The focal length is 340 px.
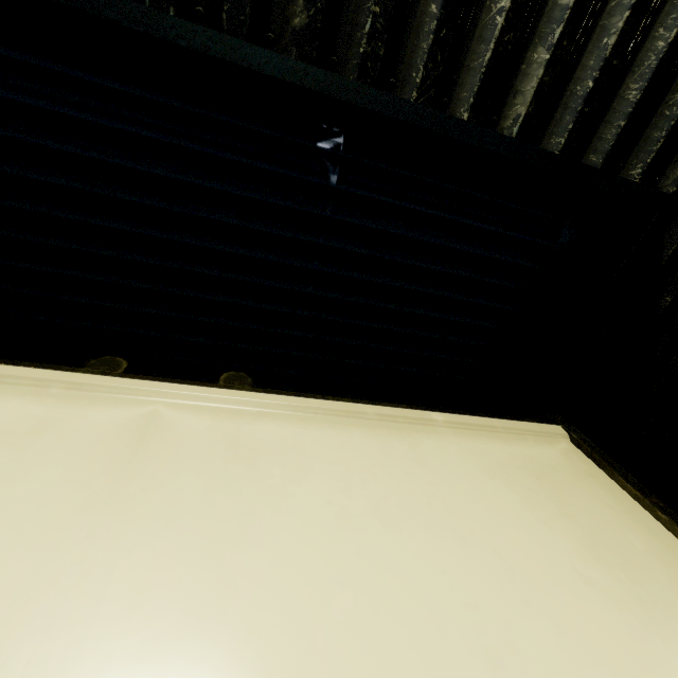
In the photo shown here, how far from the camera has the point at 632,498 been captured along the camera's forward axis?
0.96 metres

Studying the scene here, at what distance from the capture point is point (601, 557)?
0.74 meters

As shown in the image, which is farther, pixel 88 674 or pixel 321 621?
pixel 321 621

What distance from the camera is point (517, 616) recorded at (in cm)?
58

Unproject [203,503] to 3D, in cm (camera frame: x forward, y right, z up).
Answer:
(63, -25, -31)

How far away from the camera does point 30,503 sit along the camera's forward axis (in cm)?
55

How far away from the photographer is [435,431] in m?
1.02

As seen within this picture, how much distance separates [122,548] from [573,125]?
1508 mm

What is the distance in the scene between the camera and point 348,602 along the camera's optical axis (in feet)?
1.76

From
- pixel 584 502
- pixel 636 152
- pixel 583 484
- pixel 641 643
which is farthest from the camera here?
pixel 636 152

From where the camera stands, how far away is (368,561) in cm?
60

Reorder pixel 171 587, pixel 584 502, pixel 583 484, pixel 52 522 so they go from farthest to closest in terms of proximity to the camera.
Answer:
pixel 583 484 → pixel 584 502 → pixel 52 522 → pixel 171 587

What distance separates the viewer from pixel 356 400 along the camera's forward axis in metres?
1.05

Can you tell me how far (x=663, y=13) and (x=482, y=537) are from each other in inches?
56.1

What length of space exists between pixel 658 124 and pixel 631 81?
0.18 m

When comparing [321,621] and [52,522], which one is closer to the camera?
[321,621]

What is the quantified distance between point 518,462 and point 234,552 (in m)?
0.81

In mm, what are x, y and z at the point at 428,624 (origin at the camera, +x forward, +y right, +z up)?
(535, 141, -451)

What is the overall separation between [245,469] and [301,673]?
35 cm

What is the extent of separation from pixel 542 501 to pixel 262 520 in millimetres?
702

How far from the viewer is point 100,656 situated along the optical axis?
0.41m

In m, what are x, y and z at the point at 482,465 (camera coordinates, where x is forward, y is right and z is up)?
(0.93, 0.39, -0.35)

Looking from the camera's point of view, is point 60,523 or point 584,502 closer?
point 60,523
